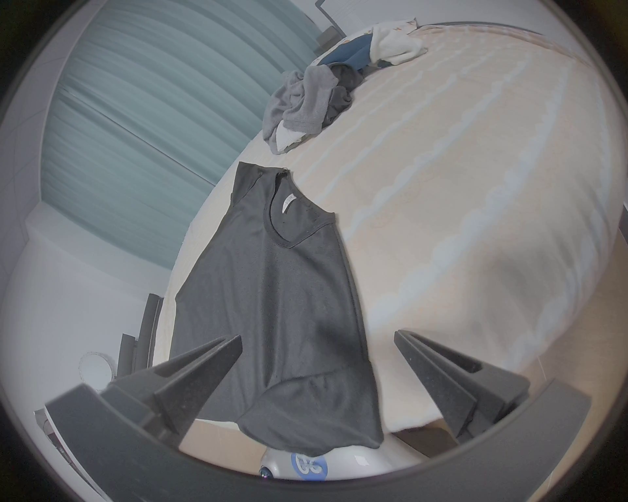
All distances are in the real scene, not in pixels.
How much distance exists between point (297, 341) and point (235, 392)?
122 millimetres

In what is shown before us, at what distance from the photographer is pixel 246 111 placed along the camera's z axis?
1129 mm

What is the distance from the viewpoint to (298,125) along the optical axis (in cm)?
28.8

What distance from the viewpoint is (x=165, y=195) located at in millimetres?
1374

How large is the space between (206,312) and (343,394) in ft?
0.989

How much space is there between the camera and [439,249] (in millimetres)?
96

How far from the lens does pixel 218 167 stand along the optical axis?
4.563 feet

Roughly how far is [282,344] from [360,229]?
0.415 feet

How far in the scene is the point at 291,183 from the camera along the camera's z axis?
10.57 inches

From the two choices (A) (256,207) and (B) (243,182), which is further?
(B) (243,182)

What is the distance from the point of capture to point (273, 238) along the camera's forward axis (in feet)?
0.753

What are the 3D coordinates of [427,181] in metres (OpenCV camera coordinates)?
(0.095, -0.058, 0.120)

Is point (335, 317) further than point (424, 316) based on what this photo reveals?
Yes

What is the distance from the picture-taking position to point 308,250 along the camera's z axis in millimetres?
175

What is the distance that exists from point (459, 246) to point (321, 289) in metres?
0.108

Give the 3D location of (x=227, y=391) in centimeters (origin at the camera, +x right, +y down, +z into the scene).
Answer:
(-11.0, 17.9, 16.4)

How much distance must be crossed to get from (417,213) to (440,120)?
0.430ft

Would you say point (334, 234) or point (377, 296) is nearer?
point (377, 296)

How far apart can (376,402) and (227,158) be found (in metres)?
1.801

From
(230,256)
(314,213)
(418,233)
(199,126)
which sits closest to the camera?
(418,233)

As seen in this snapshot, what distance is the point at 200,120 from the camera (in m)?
1.051

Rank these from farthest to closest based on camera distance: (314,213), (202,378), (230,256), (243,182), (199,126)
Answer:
1. (199,126)
2. (243,182)
3. (230,256)
4. (314,213)
5. (202,378)

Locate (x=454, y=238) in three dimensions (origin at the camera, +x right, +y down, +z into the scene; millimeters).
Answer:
(92, -8, 92)
